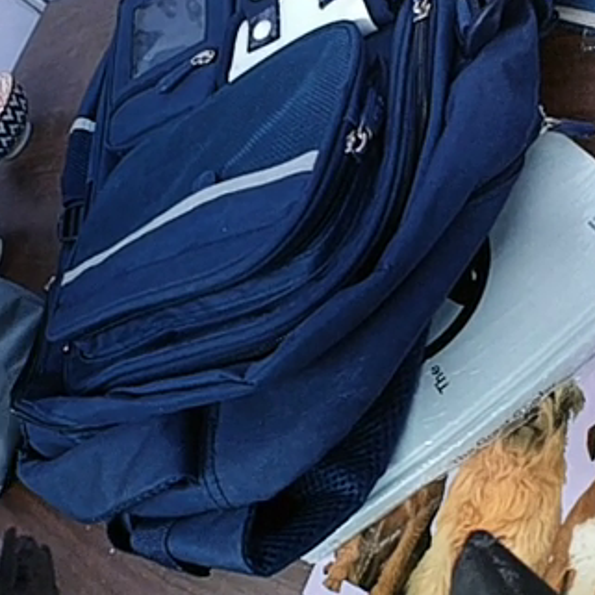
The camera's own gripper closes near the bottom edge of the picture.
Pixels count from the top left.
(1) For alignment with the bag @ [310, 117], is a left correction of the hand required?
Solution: no
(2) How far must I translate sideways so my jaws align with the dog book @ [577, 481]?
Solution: Should be 12.7 centimetres to the right.
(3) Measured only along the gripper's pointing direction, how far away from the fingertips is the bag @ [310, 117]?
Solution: Estimated 19.6 centimetres.
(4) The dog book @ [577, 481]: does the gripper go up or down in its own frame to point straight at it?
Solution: Shift down.
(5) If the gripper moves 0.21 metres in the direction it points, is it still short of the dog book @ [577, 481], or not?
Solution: no
